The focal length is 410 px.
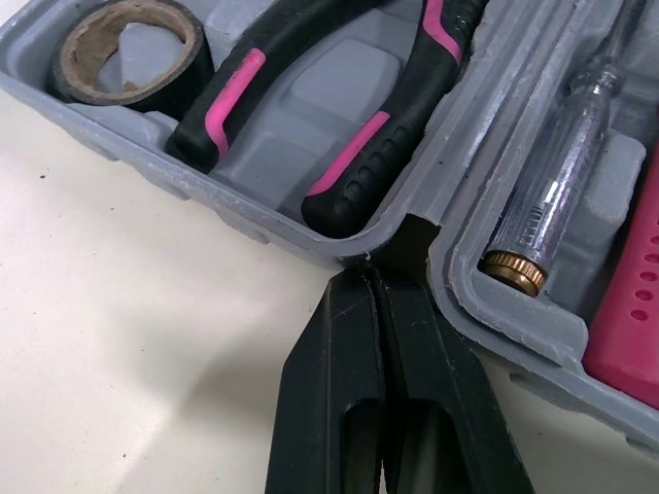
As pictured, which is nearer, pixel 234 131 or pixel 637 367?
pixel 637 367

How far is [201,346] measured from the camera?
97 millimetres

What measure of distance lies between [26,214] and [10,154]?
20 mm

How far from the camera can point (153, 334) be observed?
0.320 ft

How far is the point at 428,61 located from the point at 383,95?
1.4 cm

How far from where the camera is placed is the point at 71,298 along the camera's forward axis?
0.101 m

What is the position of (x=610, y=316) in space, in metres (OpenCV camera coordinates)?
(0.056, 0.014, 0.080)

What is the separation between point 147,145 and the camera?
9.6 cm

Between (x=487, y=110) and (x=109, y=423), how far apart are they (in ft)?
0.370

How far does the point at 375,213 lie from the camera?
0.290 ft

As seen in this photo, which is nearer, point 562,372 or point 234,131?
point 562,372

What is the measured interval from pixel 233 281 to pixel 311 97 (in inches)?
2.12

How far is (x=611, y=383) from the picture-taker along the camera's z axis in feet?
0.244

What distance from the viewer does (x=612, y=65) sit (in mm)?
103

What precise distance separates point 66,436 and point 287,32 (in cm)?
11.4

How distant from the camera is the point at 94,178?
0.368ft

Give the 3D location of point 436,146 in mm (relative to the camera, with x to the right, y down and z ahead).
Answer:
(23, -22, 88)

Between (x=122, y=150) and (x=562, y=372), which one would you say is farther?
(x=122, y=150)

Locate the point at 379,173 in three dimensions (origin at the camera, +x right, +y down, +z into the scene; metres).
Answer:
(0.011, -0.016, 0.091)

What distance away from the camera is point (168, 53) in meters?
0.113

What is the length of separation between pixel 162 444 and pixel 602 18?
155 millimetres
